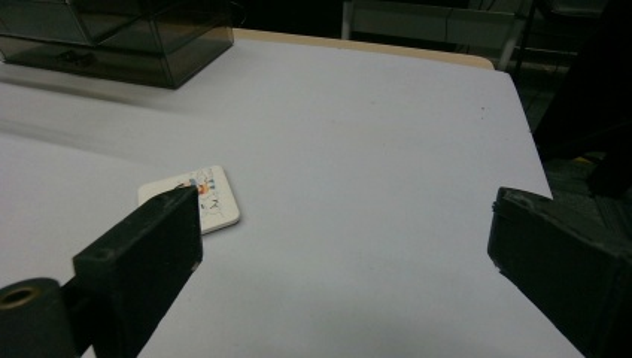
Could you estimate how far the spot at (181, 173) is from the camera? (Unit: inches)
~9.3 in
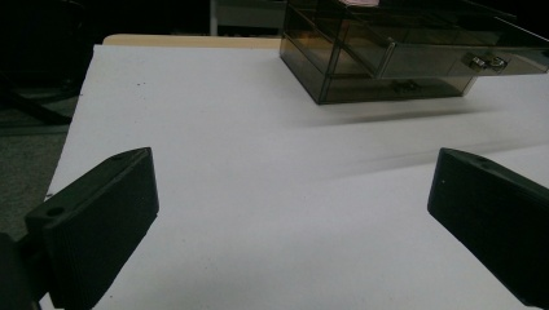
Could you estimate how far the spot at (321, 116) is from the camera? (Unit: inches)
~11.9 in
